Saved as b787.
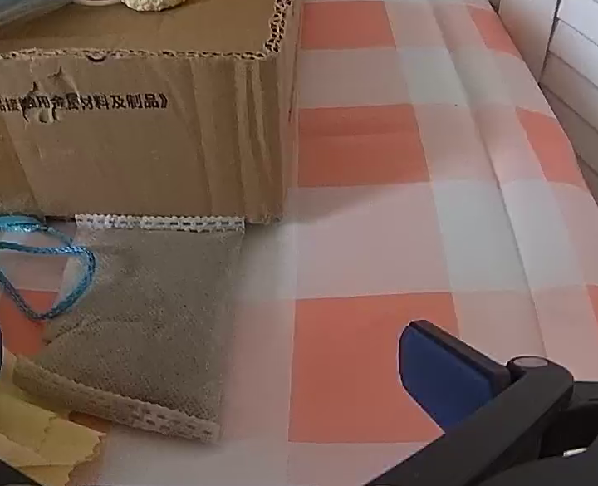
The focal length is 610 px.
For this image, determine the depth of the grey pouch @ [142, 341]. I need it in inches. Maybe 7.6 in.
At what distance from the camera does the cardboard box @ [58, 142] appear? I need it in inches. I'd say 8.2 in.
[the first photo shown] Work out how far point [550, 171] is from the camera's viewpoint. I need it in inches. Looks like 10.3 in.
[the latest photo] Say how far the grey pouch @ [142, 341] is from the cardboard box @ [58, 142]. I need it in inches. They're about 3.1 in apart.
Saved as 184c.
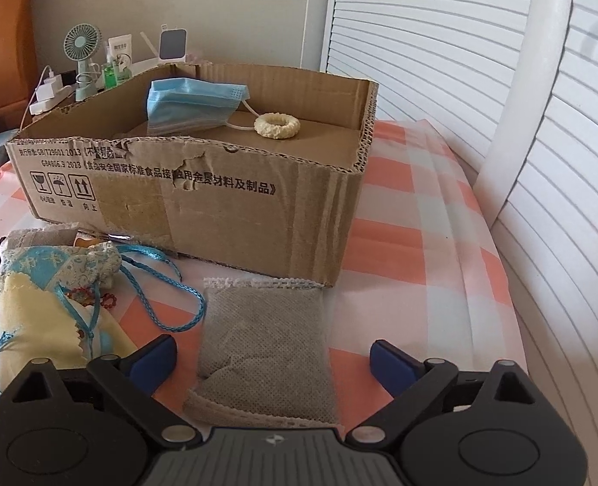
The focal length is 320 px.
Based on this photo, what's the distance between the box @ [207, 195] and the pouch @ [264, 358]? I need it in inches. ~3.3 in
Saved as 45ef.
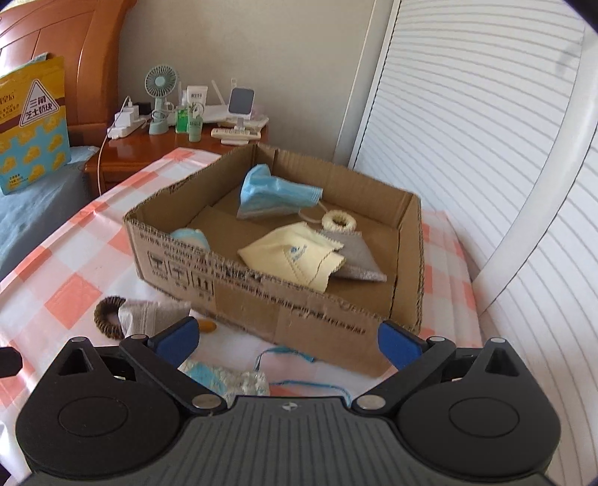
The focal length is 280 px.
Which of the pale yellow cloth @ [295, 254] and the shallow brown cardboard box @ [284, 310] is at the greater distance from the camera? My answer is the pale yellow cloth.
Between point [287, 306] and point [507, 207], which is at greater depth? The farther one is point [507, 207].
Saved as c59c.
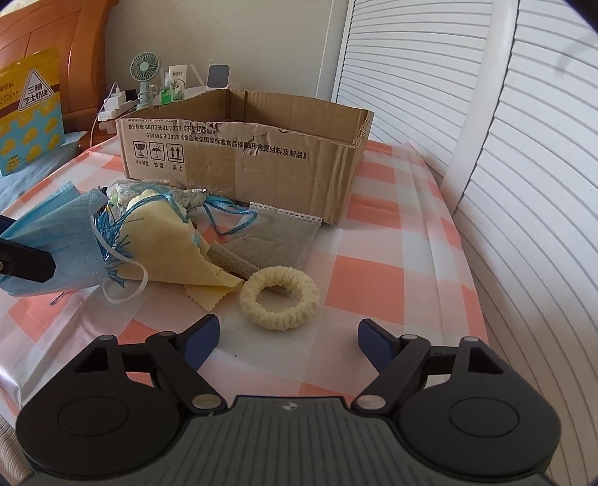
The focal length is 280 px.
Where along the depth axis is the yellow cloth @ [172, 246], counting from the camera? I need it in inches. 5.9 in from the camera.
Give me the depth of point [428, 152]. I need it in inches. Roughly 18.3 in.
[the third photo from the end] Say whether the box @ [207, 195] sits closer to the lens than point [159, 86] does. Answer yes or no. Yes.
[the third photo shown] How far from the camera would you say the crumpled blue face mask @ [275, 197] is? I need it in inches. About 12.2 in.
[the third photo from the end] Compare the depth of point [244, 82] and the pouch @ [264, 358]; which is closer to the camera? The pouch @ [264, 358] is nearer.
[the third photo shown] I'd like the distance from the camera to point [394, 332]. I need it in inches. It's about 4.4 in away.
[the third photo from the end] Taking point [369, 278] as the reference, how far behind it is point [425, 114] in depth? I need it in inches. 10.7 in.
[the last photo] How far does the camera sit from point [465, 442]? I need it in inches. Approximately 1.5 in.
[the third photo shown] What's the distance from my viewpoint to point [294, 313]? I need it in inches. Around 7.7 in.
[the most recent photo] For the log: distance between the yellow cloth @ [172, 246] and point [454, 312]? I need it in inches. Close to 7.9 in.
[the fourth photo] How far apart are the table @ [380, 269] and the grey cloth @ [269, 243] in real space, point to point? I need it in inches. Looks like 3.5 in.
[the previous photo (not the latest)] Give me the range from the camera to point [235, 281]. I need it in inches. The camera is 7.8 in from point [235, 281].
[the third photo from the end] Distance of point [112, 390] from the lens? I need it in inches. 2.5 in from the camera.
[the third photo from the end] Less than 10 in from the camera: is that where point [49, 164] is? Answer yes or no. Yes.
